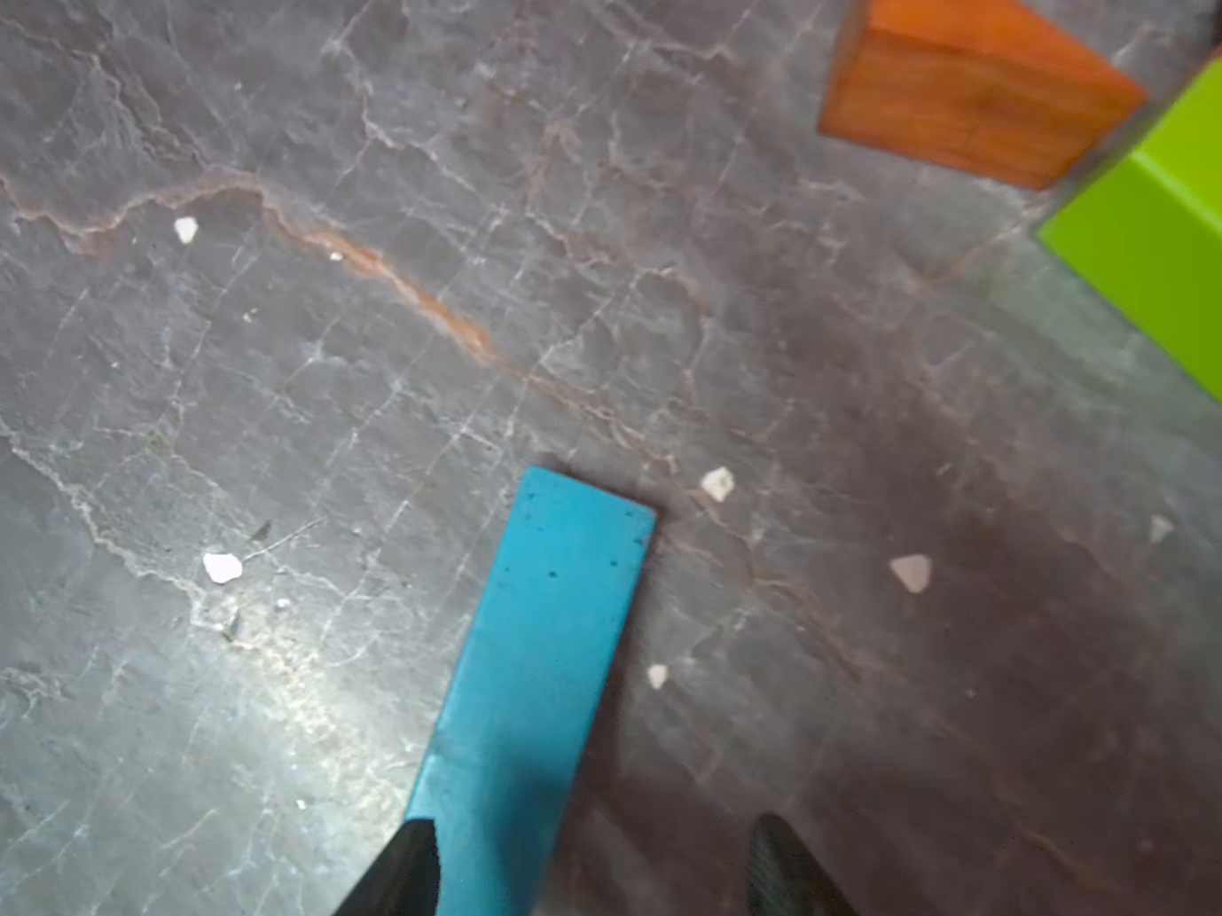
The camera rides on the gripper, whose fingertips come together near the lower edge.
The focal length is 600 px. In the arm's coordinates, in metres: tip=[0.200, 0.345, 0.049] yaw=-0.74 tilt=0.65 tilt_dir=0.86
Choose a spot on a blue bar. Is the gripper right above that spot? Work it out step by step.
Blue bar: pixel (536, 665)
Where the gripper would land: (592, 803)
Offset right in the picture ~ -0.011 m
Offset up in the picture ~ 0.027 m
Picture right, in the arm's axes = (cos(yaw), sin(yaw)) = (cos(-0.74), sin(-0.74)) = (0.738, -0.674)
Picture up, in the arm's axes = (-sin(yaw), cos(yaw)) = (0.674, 0.738)
Move = offset right * picture right + offset up * picture up = -0.011 * (0.738, -0.674) + 0.027 * (0.674, 0.738) = (0.010, 0.027) m
Target = tip + move = (0.200, 0.345) + (0.010, 0.027) = (0.210, 0.372) m
Length of the move = sqrt(0.010**2 + 0.027**2) = 0.029 m
Lined up (within 0.02 m)? 0.029 >= 0.02, so no
